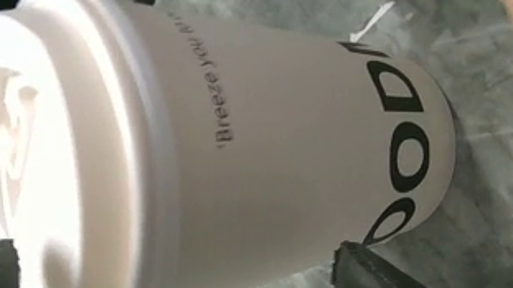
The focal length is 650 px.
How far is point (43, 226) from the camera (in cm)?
13.9
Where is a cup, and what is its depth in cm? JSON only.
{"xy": [167, 163], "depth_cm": 12.4}
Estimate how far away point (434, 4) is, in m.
0.195
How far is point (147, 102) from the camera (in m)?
0.124
